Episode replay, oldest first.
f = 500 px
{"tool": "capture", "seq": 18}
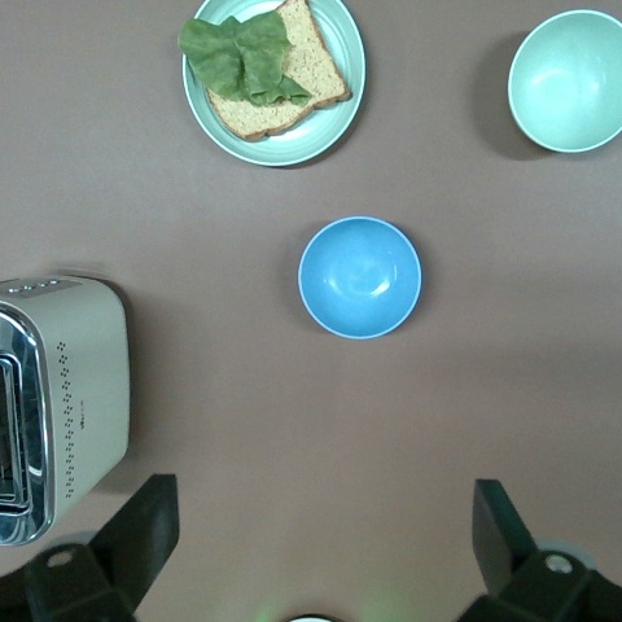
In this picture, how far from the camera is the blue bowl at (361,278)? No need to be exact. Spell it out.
twenty-four inches

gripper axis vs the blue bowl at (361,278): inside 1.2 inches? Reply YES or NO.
NO

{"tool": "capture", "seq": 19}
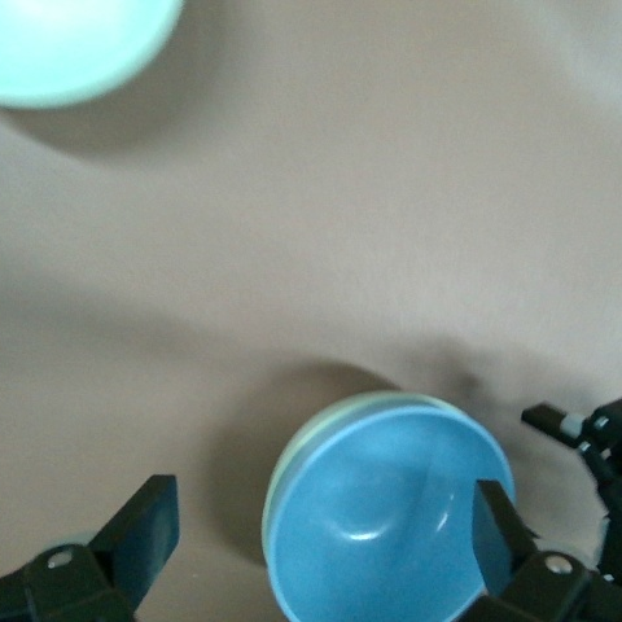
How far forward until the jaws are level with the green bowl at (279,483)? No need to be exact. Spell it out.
three inches

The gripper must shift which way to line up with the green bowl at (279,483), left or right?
left

